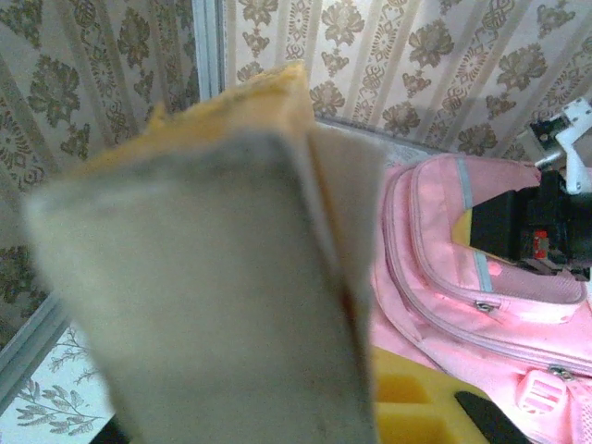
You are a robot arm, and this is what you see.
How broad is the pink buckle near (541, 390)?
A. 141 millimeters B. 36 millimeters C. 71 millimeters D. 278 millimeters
B
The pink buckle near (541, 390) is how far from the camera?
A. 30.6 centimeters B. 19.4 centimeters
A
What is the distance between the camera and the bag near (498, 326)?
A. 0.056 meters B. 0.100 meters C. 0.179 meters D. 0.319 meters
D
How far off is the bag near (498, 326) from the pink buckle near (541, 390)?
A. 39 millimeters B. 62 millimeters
B
